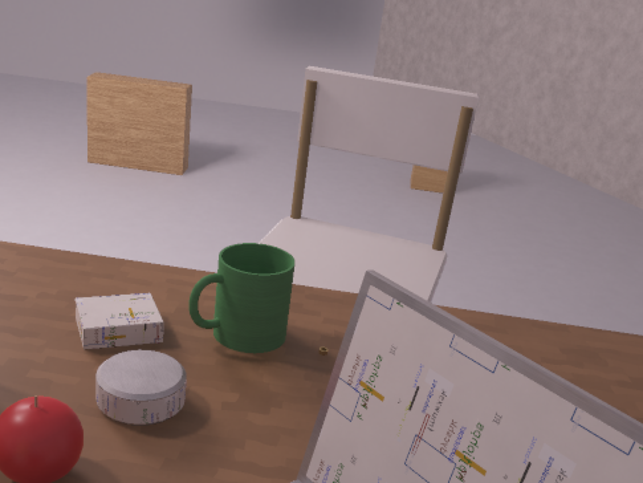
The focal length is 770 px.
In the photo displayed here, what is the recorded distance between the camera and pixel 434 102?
6.094 ft

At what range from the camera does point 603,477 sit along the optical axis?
0.46 metres

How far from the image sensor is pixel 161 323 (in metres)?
0.82

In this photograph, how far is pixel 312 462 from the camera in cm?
62.7

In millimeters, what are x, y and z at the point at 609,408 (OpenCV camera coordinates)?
(168, 98, 457)

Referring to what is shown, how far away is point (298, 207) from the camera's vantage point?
2033 millimetres

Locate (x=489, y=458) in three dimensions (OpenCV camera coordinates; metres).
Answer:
(0.111, 0.144, 0.509)

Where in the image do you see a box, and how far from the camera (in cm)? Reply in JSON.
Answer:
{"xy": [118, 320], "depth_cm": 81.4}

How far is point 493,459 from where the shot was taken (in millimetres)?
507

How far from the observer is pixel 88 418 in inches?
27.30

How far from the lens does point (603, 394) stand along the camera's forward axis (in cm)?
85.6
